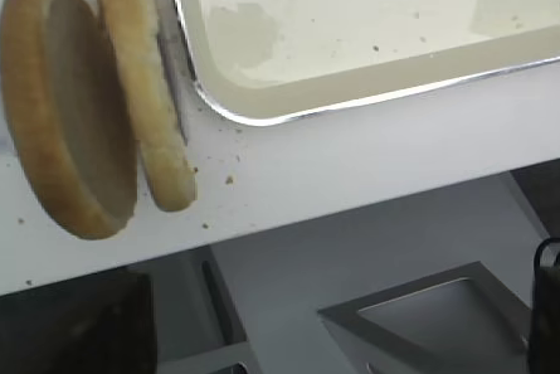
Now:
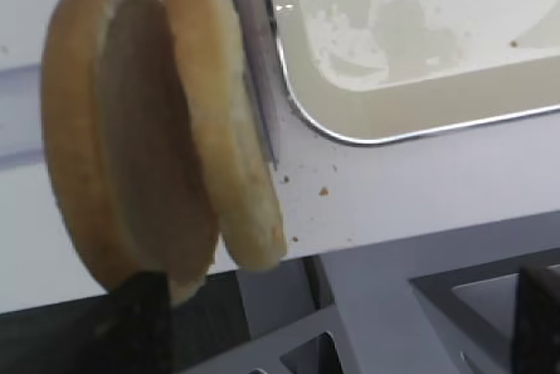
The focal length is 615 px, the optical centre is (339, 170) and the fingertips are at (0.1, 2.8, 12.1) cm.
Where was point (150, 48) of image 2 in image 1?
[80, 35]
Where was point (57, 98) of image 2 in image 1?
[12, 47]
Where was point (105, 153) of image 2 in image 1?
[50, 85]
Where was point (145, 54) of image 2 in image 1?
[76, 36]
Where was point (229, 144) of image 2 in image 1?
[147, 76]
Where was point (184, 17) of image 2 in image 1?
out of view
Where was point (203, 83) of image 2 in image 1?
[127, 35]
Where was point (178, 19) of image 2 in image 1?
out of view
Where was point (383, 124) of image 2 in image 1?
[276, 108]
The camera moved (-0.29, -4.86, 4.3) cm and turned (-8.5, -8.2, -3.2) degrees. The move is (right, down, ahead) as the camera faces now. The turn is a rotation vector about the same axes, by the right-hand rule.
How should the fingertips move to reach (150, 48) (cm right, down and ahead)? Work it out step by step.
In image 1: (80, 35)
Lens distortion: small
With the camera's turn undone = (80, 35) rotated by (8.5, 8.2, 3.2) degrees = (180, -68)
Disparity in y = -68 - 48 = -116 px
Pixels from centre = -68 - 170 = -238 px
Depth = (focal length * move down - pixels from centre * move ahead) / disparity = (615 * (-4.86) - (-238) * 4.3) / (-116) = (-2988.9 - (-1023.4)) / (-116) = -1965.5 / (-116) = 16.9 cm
Right of the camera = (x - centre x) * depth / focal length = (150 - 339) * 16.9 / 615 = -5.2 cm
Down from the camera = (y - centre y) * depth / focal length = (48 - 170) * 16.9 / 615 = -3.4 cm
Offset = (right, down, depth) - fingertips = (-5.2, -3.4, 16.9) - (0.1, 2.8, 12.1) = (-5.3, -6.2, 4.8) cm
Would closing now pinch that exact spot? no
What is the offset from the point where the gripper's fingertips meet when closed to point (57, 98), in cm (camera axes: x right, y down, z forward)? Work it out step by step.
In image 1: (12, 47)
Lens distortion: small
With the camera's turn undone = (12, 47) rotated by (8.5, 8.2, 3.2) degrees = (116, -56)
Disparity in y = -56 - 98 = -154 px
Pixels from centre = -56 - 170 = -226 px
Depth = (focal length * move down - pixels from centre * move ahead) / disparity = (615 * (-4.86) - (-226) * 4.3) / (-154) = (-2988.9 - (-971.8)) / (-154) = -2017.1 / (-154) = 13.1 cm
Right of the camera = (x - centre x) * depth / focal length = (57 - 339) * 13.1 / 615 = -6.0 cm
Down from the camera = (y - centre y) * depth / focal length = (98 - 170) * 13.1 / 615 = -1.5 cm
Offset = (right, down, depth) - fingertips = (-6.0, -1.5, 13.1) - (0.1, 2.8, 12.1) = (-6.1, -4.3, 1.0) cm
Would closing now pinch that exact spot? no
